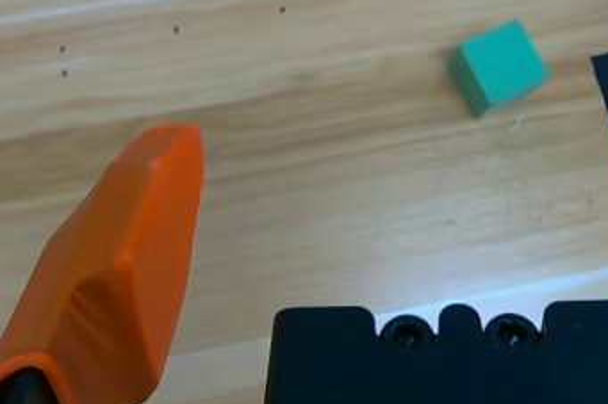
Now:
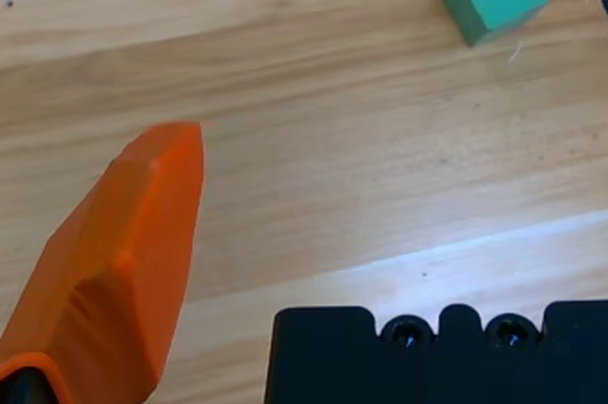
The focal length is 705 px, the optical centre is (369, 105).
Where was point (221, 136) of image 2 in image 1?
[247, 196]
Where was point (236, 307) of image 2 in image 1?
[258, 353]
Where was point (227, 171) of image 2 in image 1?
[253, 228]
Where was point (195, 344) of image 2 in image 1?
[219, 387]
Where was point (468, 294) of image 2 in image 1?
hidden
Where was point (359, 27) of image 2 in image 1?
[374, 99]
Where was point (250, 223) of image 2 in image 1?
[273, 276]
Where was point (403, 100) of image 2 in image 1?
[414, 166]
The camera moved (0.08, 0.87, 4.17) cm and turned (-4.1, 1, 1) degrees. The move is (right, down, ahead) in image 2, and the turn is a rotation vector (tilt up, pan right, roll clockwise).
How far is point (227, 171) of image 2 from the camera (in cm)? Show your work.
In image 1: (253, 228)
Lens distortion: small
Without the rotation = (253, 228) rotated by (4.1, -1, -1) degrees = (243, 179)
Parallax in x = 243 - 227 = 16 px
Pixels from centre = 243 - 369 = -126 px
Depth = (focal length * move right - pixels from centre * move ahead) / parallax = (705 * 0.08 - (-126) * 4.17) / 16 = (56.4 - (-525.42)) / 16 = 581.82 / 16 = 36.4 cm
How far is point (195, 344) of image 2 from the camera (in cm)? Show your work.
In image 1: (219, 387)
Lens distortion: small
Without the rotation = (219, 387) rotated by (4.1, -1, -1) degrees = (215, 334)
Parallax in x = 215 - 195 = 20 px
Pixels from centre = 215 - 369 = -154 px
Depth = (focal length * move right - pixels from centre * move ahead) / parallax = (705 * 0.08 - (-154) * 4.17) / 20 = (56.4 - (-642.18)) / 20 = 698.58 / 20 = 34.9 cm
